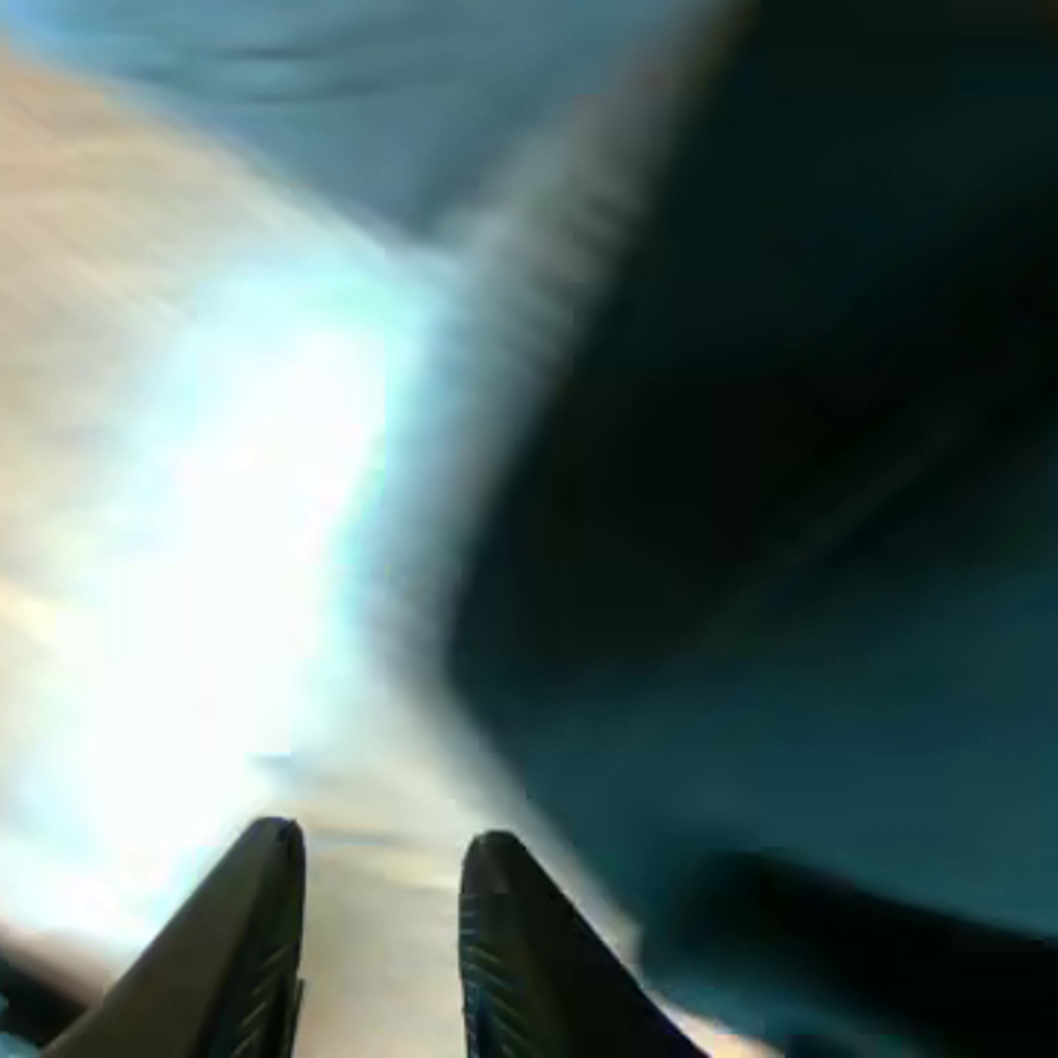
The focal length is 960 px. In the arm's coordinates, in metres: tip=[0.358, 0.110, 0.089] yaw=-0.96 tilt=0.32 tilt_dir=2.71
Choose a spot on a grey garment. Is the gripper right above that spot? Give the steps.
Grey garment: pixel (374, 92)
Where the gripper would land: (536, 424)
Error right in the picture ≈ -0.030 m
Error up in the picture ≈ 0.053 m
Picture right, in the arm's axes = (cos(yaw), sin(yaw)) = (cos(-0.96), sin(-0.96)) = (0.574, -0.819)
Picture up, in the arm's axes = (-sin(yaw), cos(yaw)) = (0.819, 0.574)
Move = error right × picture right + error up × picture up = -0.030 × (0.574, -0.819) + 0.053 × (0.819, 0.574) = (0.026, 0.055) m
New position = tip + move = (0.358, 0.110) + (0.026, 0.055) = (0.384, 0.165) m
Length of the move = √(0.026² + 0.055²) = 0.061 m
Lined up (within 0.02 m)? 0.061 ≥ 0.02, so no
